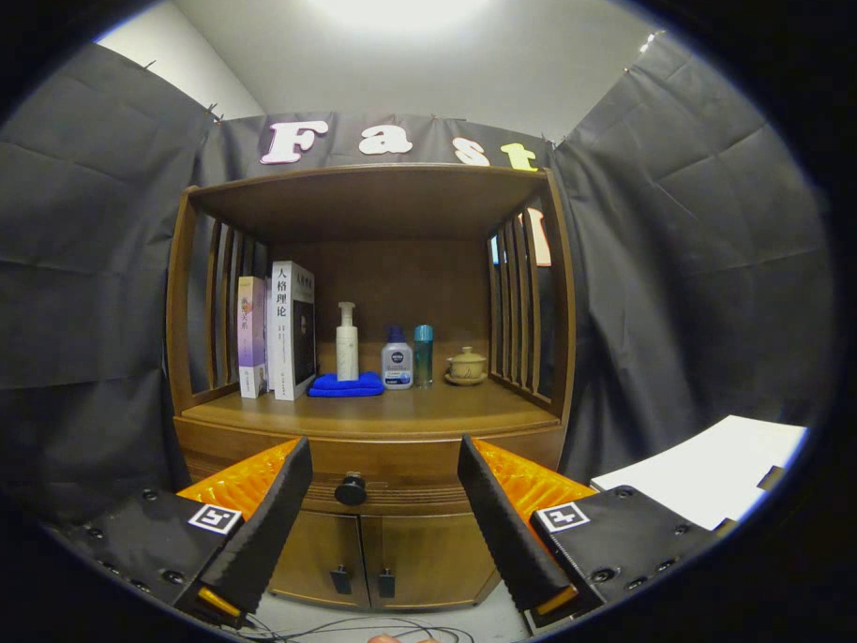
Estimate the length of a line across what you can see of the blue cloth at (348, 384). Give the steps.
Real span ≈ 13.2 cm
Edge pixels: (308, 387), (381, 383)
Span in pixels = sqrt((381 - 308)^2 + (387 - 383)^2) = 73 px
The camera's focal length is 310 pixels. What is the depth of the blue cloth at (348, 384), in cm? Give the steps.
Depth = focal length * real span / span in pixels = 310 * 13.2 / 73 = 56.1 cm
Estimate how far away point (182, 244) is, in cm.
37.3
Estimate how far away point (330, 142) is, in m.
1.15
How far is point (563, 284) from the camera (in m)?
0.35
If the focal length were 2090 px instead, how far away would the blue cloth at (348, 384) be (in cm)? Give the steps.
Depth = focal length * real span / span in pixels = 2090 * 13.2 / 73 = 377.9 cm
